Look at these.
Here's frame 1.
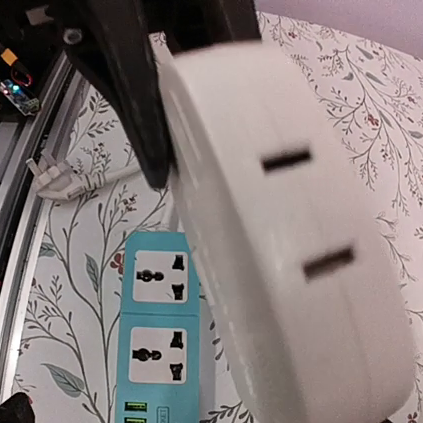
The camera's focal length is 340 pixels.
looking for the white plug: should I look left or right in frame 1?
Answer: right
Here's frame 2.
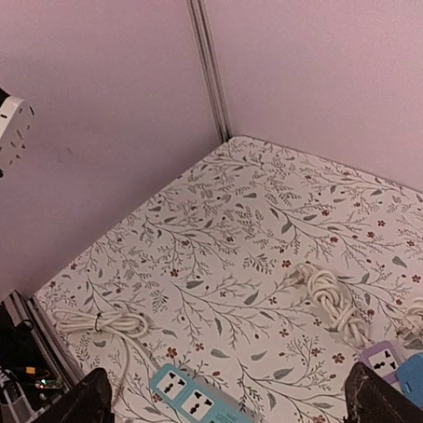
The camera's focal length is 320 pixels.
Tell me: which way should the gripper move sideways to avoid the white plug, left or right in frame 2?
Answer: right
